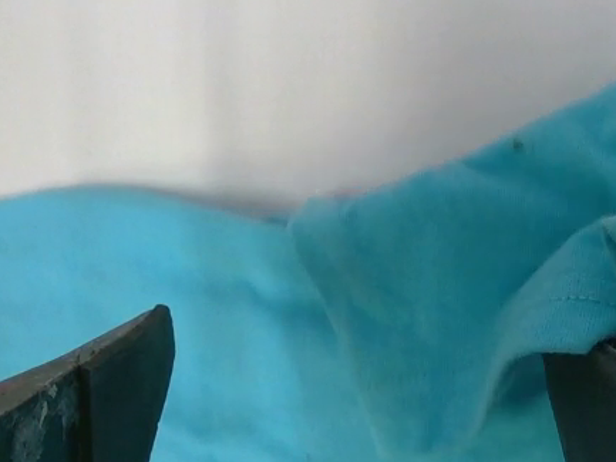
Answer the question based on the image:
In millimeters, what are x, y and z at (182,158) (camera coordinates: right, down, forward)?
(-41, -24, 213)

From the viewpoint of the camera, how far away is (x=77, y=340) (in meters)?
0.243

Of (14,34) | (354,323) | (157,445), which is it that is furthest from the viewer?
(14,34)

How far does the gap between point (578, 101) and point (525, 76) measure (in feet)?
0.049

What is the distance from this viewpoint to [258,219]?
194 mm

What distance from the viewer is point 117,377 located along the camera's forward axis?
0.118 metres

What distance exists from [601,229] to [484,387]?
0.165ft

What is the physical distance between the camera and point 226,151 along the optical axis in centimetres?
20.3

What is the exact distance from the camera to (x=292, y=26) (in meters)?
0.188

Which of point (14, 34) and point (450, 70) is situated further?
point (14, 34)

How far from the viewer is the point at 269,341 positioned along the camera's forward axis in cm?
19.2

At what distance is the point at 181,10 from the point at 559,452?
0.179 meters

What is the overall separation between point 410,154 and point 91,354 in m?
0.096

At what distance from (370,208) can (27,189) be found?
0.511 ft

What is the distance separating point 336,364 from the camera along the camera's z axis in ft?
0.590

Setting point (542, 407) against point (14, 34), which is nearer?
point (542, 407)

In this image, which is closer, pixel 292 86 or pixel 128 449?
pixel 128 449

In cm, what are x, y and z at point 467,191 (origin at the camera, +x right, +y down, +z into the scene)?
(4.1, -1.0, 15.4)

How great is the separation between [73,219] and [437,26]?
0.155 meters

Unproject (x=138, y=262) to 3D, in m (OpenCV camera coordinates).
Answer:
(-0.059, 0.011, 0.223)

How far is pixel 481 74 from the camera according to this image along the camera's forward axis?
0.157m

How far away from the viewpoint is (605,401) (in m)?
0.106

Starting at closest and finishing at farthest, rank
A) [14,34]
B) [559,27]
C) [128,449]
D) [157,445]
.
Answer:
[128,449], [559,27], [157,445], [14,34]
